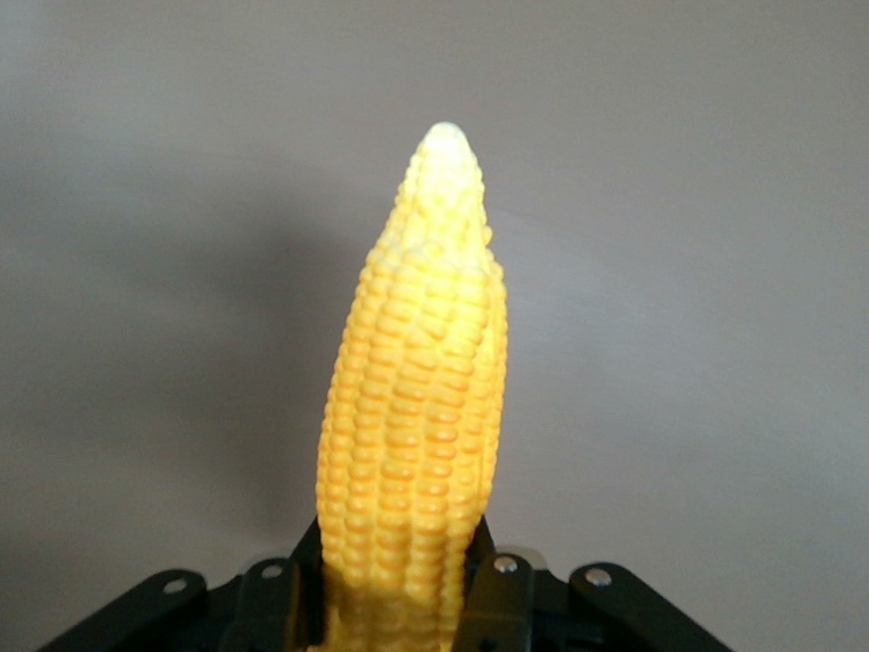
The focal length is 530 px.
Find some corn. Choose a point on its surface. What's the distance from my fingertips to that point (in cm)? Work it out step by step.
Where the fingertips would meet: pixel (403, 519), depth ≈ 16.4 cm
Corn: pixel (412, 421), depth ≈ 11.6 cm
Ahead = object depth − fingertip depth = 11.6 − 16.4 = -4.8 cm
Right of the fingertips ≈ 0.5 cm
Down from the fingertips ≈ -3.9 cm
Distance = √(ahead² + right² + down²) = √((-4.8)² + 0.5² + (-3.9)²) = 6.2 cm
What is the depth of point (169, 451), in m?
0.26
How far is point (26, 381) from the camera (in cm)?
25.4
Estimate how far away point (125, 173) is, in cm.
24.8
